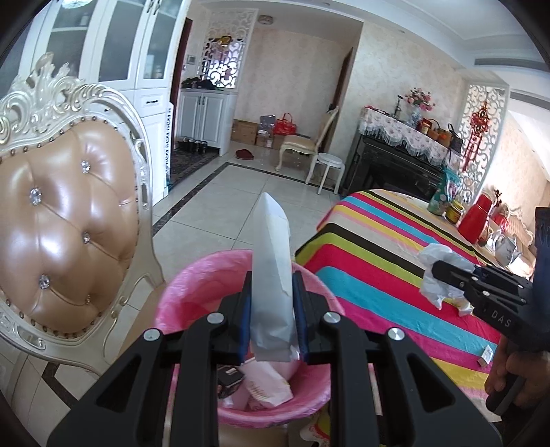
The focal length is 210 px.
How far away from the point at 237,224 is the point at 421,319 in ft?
5.054

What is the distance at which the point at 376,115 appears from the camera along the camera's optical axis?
78.00 inches

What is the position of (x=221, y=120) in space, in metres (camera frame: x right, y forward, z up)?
(-0.744, 2.675, 1.498)

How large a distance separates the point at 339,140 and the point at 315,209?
43.41 inches

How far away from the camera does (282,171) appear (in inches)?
114.77

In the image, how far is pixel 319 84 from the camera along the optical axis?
10.509 feet

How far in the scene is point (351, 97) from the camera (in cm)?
220.7

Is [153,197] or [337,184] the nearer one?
[153,197]

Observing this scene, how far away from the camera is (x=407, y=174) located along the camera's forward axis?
7.373 feet

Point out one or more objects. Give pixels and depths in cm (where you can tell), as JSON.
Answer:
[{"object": "pink-lined trash bin", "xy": [193, 285], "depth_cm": 26.6}, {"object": "small carton", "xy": [485, 354]}, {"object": "flat white paper packet", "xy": [272, 261], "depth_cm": 11.2}, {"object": "red thermos", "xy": [476, 215]}, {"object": "ornate tan padded chair", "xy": [65, 220]}]

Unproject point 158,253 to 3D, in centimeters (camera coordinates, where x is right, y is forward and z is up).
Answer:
(-77.5, 126.7, -18.0)

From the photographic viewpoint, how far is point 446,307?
33.9 centimetres

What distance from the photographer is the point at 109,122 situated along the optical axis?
1.036 ft

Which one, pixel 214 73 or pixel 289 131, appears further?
pixel 289 131

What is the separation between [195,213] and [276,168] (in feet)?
4.976

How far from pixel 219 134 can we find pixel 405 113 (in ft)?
8.607

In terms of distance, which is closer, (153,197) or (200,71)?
(153,197)

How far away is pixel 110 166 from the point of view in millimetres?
320
